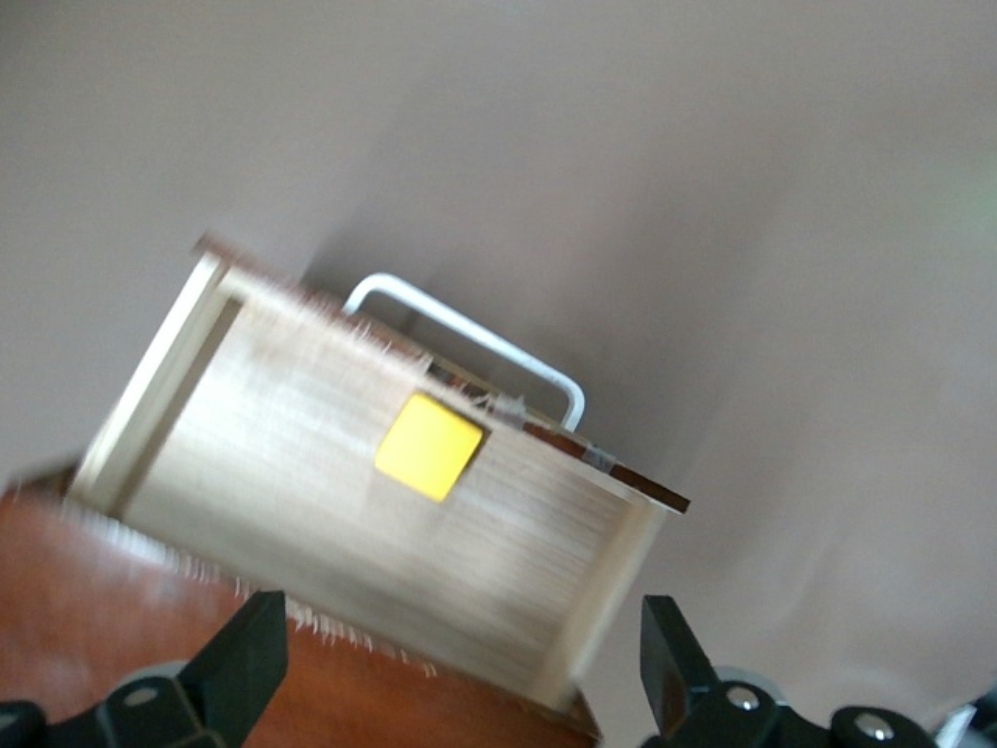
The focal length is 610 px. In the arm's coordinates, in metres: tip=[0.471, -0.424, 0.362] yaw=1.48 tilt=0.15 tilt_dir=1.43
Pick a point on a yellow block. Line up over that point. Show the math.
Yellow block: pixel (430, 443)
Going straight down, the gripper lands at: (436, 446)
Offset right in the image ≈ -0.003 m
Offset up in the image ≈ 0.002 m
Image right, in the arm's axes = (cos(yaw), sin(yaw)) = (cos(1.48), sin(1.48)) = (0.091, 0.996)
Image up, in the arm's axes = (-sin(yaw), cos(yaw)) = (-0.996, 0.091)
Move = offset right × image right + offset up × image up = -0.003 × (0.091, 0.996) + 0.002 × (-0.996, 0.091) = (-0.002, -0.003) m
Goal = tip + move = (0.471, -0.424) + (-0.002, -0.003) = (0.469, -0.427) m
Length of the move = √((-0.002)² + (-0.003)²) = 0.004 m
Lined up before the move (within 0.02 m)? 0.004 < 0.02, so yes
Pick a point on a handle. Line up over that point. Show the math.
Handle: pixel (385, 284)
Going straight down, the gripper lands at: (436, 446)
Offset right in the image ≈ -0.034 m
Offset up in the image ≈ 0.112 m
Image right, in the arm's axes = (cos(yaw), sin(yaw)) = (cos(1.48), sin(1.48)) = (0.091, 0.996)
Image up, in the arm's axes = (-sin(yaw), cos(yaw)) = (-0.996, 0.091)
Move = offset right × image right + offset up × image up = -0.034 × (0.091, 0.996) + 0.112 × (-0.996, 0.091) = (-0.115, -0.024) m
Goal = tip + move = (0.471, -0.424) + (-0.115, -0.024) = (0.356, -0.448) m
Length of the move = √((-0.115)² + (-0.024)²) = 0.117 m
Lined up before the move (within 0.02 m)? 0.117 ≥ 0.02, so no
